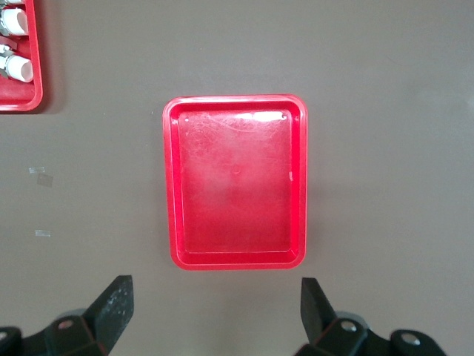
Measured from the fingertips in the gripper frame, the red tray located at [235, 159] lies 1 cm to the right, 5 cm up and 41 cm forward.
